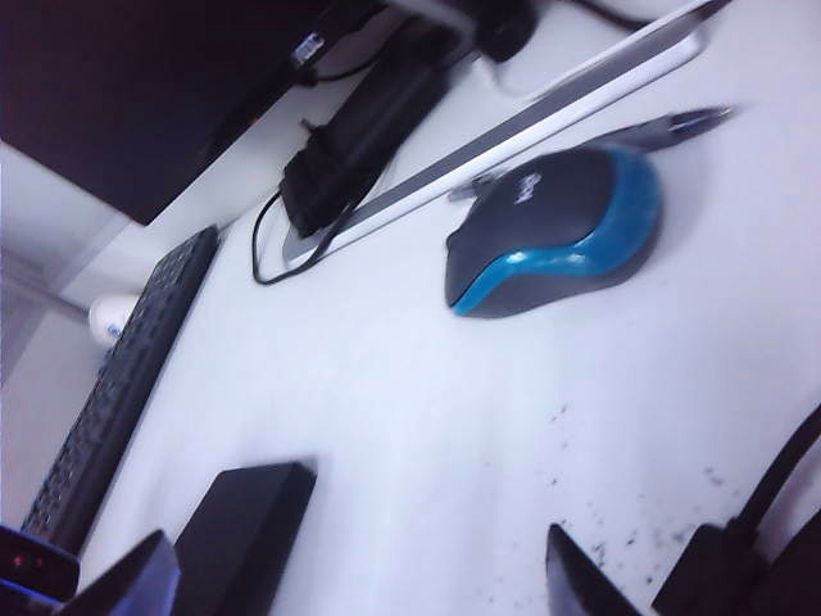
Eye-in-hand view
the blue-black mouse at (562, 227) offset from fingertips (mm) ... 55 to the right, then 1 up, then 120 forward
